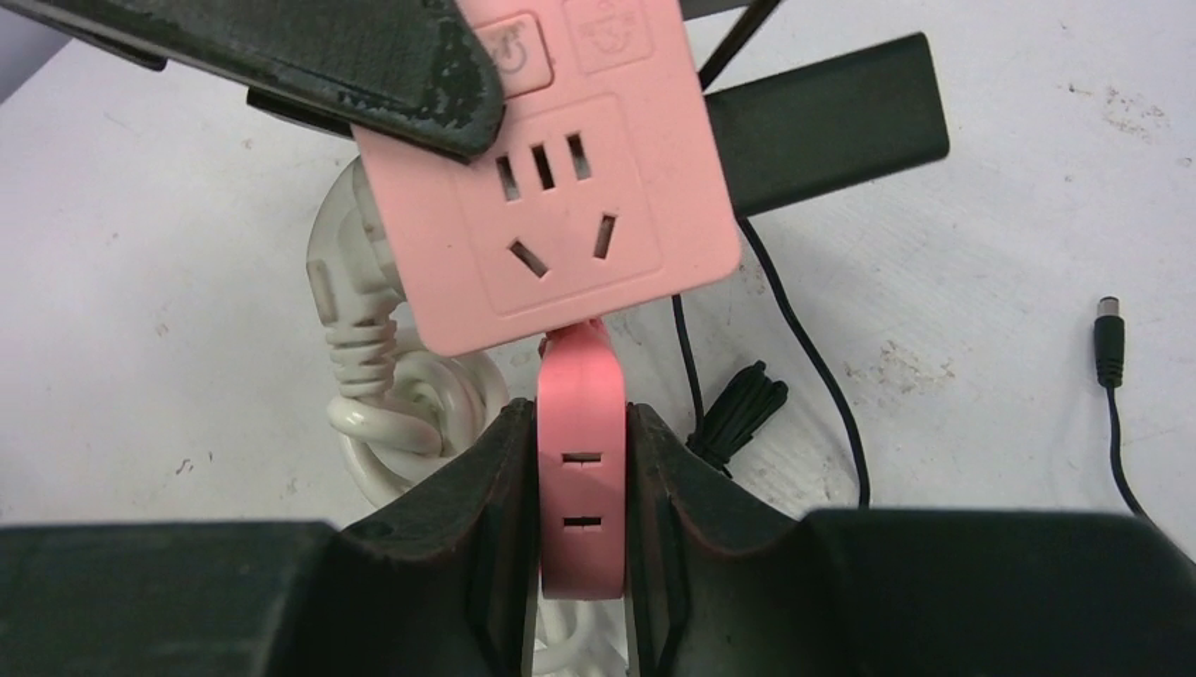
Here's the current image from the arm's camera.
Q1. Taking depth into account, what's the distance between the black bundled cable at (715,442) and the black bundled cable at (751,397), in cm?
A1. Approximately 2.2cm.

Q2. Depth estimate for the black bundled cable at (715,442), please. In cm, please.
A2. Approximately 23.1cm.

